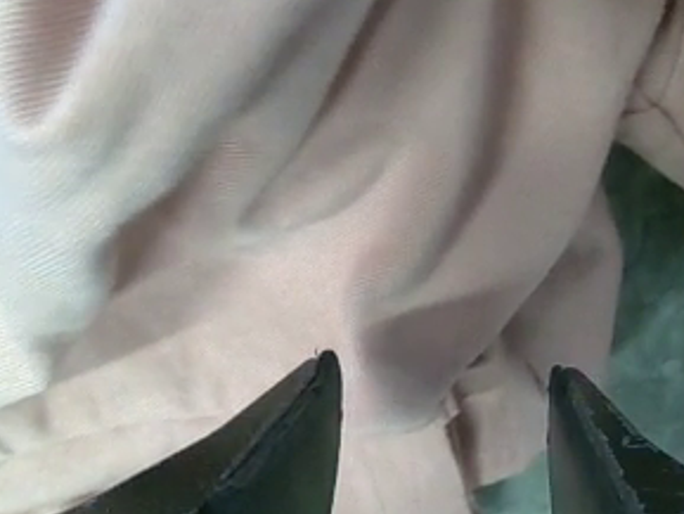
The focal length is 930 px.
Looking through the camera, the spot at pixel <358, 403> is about one hundred seventy-five millimetres away.
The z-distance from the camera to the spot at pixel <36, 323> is one hundred forty-two millimetres.
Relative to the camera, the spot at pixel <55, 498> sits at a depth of two hundred thirteen millimetres.
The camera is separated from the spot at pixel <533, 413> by one hundred ninety-one millimetres.
